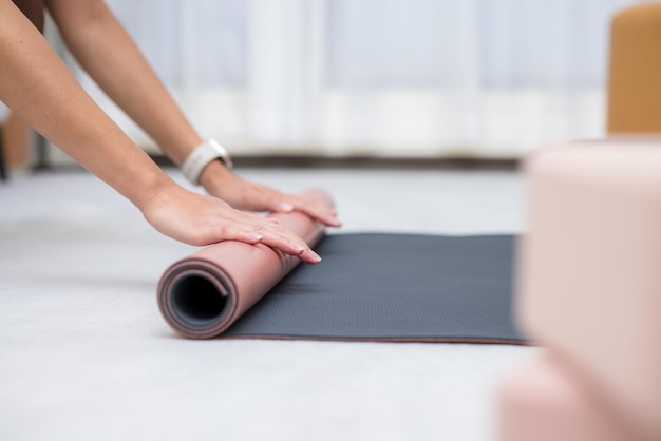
Which is more close to camera, the white watch at 204,159 or the spot at pixel 210,371?
spot at pixel 210,371

Camera-wise, the spot at pixel 164,212 or the spot at pixel 154,113, which is closer?
spot at pixel 164,212

Along the viewing direction, how far away is the spot at pixel 645,209 (feet)?
2.3

